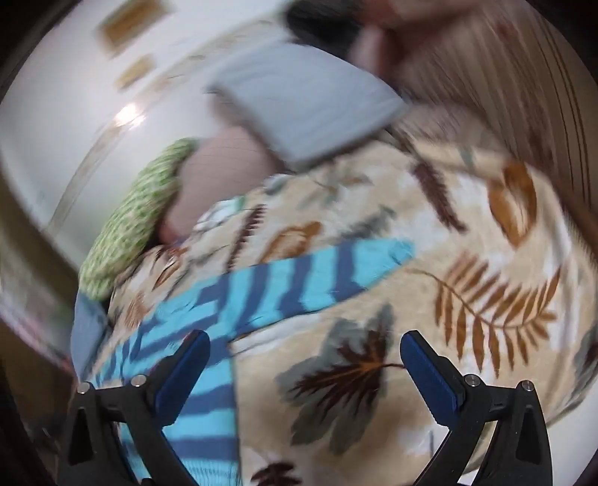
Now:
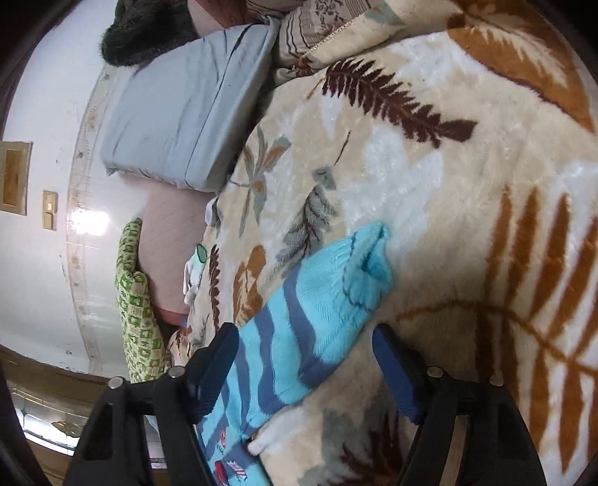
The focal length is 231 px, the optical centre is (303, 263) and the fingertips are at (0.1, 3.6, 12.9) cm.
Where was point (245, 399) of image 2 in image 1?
[252, 306]
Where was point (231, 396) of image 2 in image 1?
[230, 303]
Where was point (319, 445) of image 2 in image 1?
[320, 342]
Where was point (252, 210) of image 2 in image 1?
[318, 200]
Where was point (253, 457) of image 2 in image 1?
[234, 351]
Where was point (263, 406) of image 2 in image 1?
[279, 310]
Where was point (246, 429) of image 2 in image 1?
[242, 327]
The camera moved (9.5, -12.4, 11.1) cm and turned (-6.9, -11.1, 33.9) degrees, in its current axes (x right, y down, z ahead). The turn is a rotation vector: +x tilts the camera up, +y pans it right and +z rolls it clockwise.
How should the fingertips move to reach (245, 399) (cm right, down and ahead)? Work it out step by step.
Match in image 1: (252, 306)
Lens distortion: too large to triangulate
Estimated depth ≈ 23.1 cm
Right of the camera ≈ -6.8 cm
Down from the camera ≈ 16.0 cm
From the fingertips = (right, down, depth) - fingertips = (-6.8, 16.0, 23.1) - (0.1, 3.6, 12.9) = (-6.9, 12.4, 10.2) cm
Between the fingers? no
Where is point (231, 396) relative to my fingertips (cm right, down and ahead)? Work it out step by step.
Match in image 1: (230, 303)
Lens distortion: too large to triangulate
Estimated depth ≈ 26.9 cm
Right of the camera ≈ -10.0 cm
Down from the camera ≈ 18.3 cm
From the fingertips = (right, down, depth) - fingertips = (-10.0, 18.3, 26.9) - (0.1, 3.6, 12.9) = (-10.1, 14.7, 14.0) cm
Between the fingers? no
